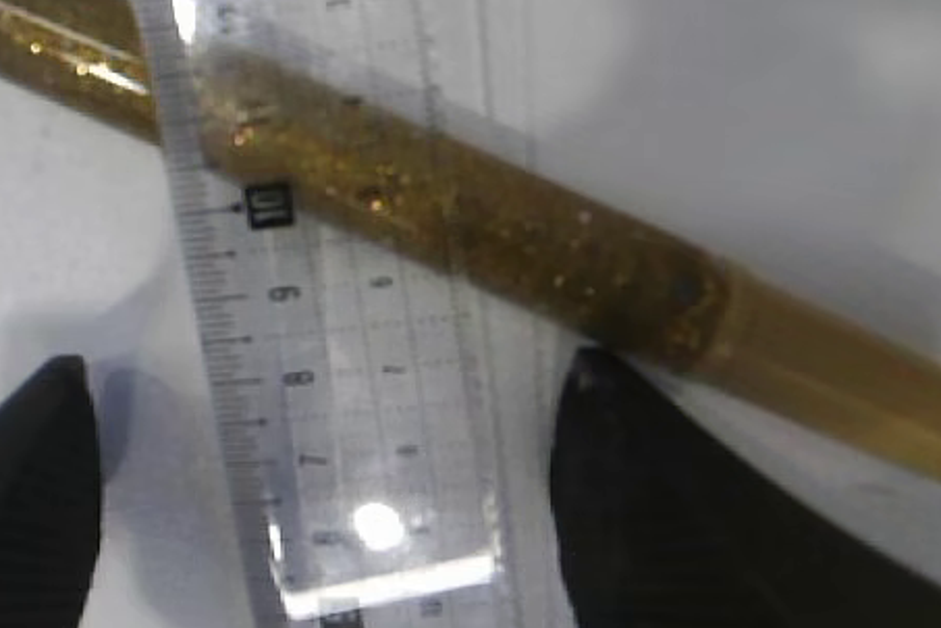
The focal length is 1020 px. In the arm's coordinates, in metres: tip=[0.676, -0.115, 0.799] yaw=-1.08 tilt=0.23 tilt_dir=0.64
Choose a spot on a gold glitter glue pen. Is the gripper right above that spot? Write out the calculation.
Gold glitter glue pen: at (368, 192)
Going straight down, the gripper lands at: (320, 380)
Error right in the picture ≈ 0.005 m
Error up in the picture ≈ 0.024 m
Picture right, in the arm's axes = (cos(yaw), sin(yaw)) = (cos(-1.08), sin(-1.08)) = (0.471, -0.882)
Picture up, in the arm's axes = (-sin(yaw), cos(yaw)) = (0.882, 0.471)
Move = error right × picture right + error up × picture up = 0.005 × (0.471, -0.882) + 0.024 × (0.882, 0.471) = (0.024, 0.007) m
Target = tip + move = (0.676, -0.115) + (0.024, 0.007) = (0.700, -0.108) m
Length of the move = √(0.024² + 0.007²) = 0.025 m
Lined up (within 0.02 m)? 0.025 ≥ 0.02, so no
